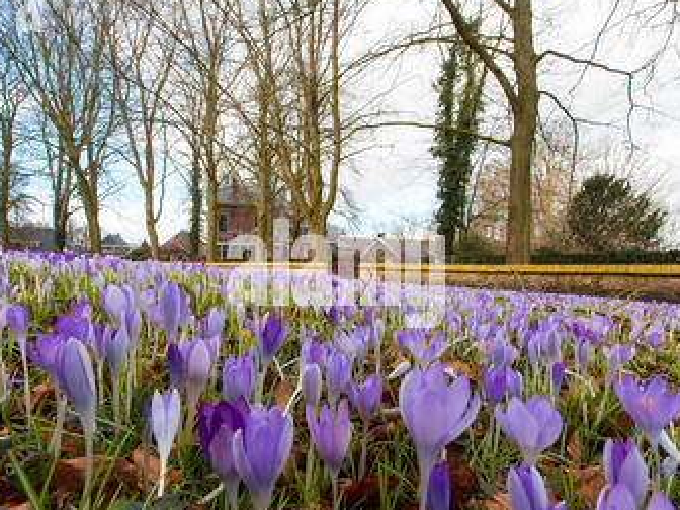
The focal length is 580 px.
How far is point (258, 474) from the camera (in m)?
0.281
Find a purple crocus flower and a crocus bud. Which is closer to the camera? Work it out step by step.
Purple crocus flower: pixel (434, 428), depth ≈ 30.3 cm
Crocus bud: pixel (262, 452), depth ≈ 27.5 cm
Depths: 27.5 < 30.3
Answer: crocus bud
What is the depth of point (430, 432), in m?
0.305
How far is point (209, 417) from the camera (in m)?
0.287
